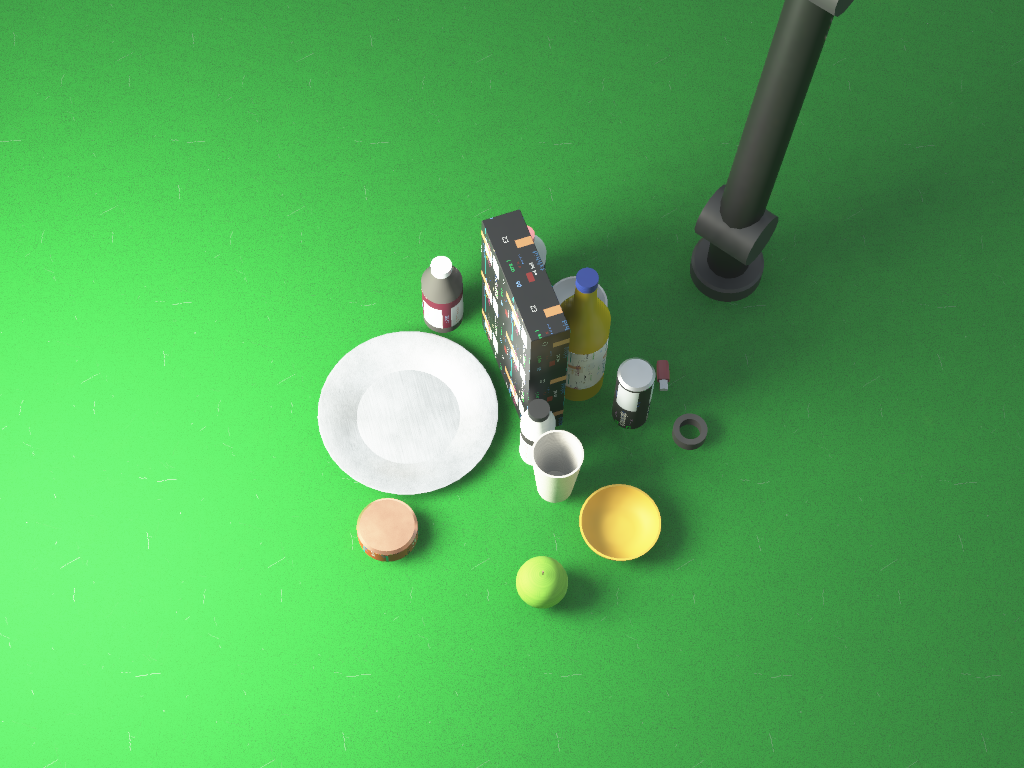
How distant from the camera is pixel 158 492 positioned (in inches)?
103.23

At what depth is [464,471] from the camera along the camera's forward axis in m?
2.619

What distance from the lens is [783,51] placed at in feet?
7.650

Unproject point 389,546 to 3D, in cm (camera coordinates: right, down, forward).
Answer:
(-16.9, 22.5, 255.3)

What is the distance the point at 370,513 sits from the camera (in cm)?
257.5

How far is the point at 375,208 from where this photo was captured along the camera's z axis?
2832 mm

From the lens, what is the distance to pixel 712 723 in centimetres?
248.6

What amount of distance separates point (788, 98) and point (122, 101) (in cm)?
110.5

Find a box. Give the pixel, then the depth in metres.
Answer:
(523, 315), 2.415 metres

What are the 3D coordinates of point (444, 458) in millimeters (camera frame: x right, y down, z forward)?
(-97, 107, 2642)

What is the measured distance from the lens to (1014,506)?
103.52 inches

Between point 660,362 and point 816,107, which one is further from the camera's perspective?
point 816,107

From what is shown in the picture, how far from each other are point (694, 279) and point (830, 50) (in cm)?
49.4

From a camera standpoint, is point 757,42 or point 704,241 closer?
point 704,241

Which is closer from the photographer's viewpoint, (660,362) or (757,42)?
(660,362)

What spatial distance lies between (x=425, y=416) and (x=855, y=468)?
0.624 metres

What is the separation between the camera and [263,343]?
2728 mm

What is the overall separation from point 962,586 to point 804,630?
0.235 metres
